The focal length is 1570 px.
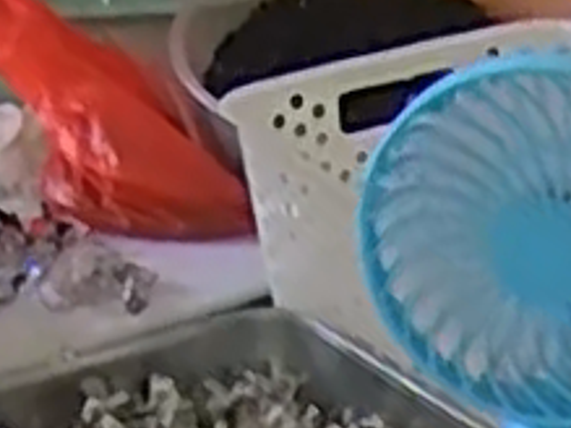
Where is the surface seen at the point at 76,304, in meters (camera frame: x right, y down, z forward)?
(-0.109, 0.047, 0.821)

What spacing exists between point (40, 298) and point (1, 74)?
0.571 ft

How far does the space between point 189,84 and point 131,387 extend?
296 millimetres

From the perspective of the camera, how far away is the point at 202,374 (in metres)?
0.710

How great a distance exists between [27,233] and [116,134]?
0.078 m

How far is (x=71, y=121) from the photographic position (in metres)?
0.901

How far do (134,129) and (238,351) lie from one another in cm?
23.3

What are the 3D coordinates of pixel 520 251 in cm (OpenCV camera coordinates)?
(6.4, 1.0, 43.9)

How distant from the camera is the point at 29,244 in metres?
0.897

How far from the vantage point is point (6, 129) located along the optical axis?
39.29 inches

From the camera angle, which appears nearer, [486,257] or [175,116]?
[486,257]

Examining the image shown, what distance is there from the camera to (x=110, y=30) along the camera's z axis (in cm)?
100.0

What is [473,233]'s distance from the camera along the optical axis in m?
0.450

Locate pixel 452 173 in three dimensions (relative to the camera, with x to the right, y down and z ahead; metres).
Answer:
(0.046, -0.011, 0.444)

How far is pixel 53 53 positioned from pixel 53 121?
0.048 m

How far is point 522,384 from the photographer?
1.460 feet

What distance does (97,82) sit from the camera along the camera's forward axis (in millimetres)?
966

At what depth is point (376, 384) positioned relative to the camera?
0.670 m
